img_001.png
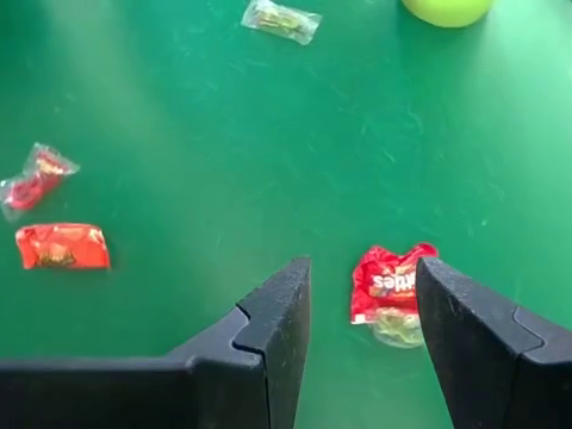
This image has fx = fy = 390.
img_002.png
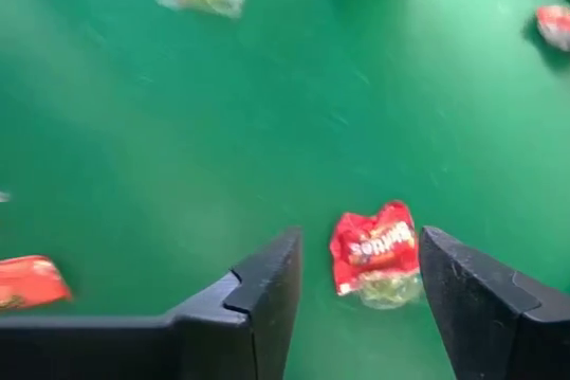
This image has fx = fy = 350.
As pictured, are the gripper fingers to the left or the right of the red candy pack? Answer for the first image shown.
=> Left.
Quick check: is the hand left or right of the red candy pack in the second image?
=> Left.
